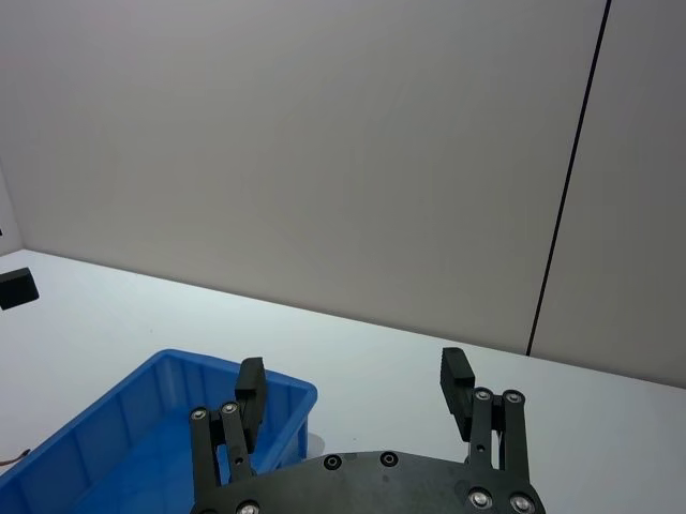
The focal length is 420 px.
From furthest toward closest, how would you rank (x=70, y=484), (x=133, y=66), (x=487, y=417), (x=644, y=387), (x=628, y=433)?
(x=133, y=66), (x=644, y=387), (x=628, y=433), (x=70, y=484), (x=487, y=417)

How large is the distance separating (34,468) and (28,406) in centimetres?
18.4

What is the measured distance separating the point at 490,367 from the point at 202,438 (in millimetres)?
477

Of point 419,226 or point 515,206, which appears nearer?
point 515,206

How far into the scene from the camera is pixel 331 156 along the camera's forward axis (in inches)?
22.72

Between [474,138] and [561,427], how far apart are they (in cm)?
33.8

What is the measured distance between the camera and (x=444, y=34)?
0.477m

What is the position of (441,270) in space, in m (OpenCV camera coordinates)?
(0.137, 0.017, 0.577)

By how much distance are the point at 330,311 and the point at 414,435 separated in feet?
0.875

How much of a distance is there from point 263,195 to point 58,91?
407 millimetres

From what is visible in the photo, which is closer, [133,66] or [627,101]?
[627,101]

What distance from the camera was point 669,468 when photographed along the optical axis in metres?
0.400

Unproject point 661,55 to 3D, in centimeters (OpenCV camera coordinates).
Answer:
(31.6, -19.9, 41.2)

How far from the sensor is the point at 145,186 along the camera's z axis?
705mm

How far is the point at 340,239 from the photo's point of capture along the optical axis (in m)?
0.615

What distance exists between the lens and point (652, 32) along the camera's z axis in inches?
16.10

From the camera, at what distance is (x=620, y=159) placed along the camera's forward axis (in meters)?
0.455

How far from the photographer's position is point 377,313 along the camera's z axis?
63.6 cm

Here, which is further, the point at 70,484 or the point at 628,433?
the point at 628,433

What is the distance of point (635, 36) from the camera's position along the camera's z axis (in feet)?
1.361

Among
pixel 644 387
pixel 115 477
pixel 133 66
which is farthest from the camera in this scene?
pixel 133 66

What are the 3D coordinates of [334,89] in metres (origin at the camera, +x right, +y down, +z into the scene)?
(-0.007, -0.218, 0.544)

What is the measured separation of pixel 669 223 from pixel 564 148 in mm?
139
